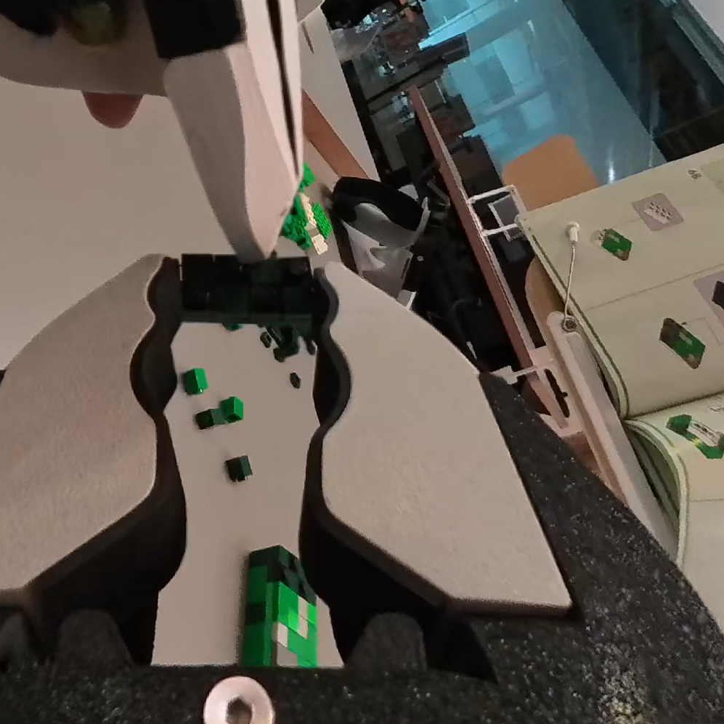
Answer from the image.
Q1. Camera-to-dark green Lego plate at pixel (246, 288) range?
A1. 0.136 m

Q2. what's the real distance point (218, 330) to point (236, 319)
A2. 0.184 m

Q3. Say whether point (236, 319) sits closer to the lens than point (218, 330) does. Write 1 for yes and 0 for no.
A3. 1

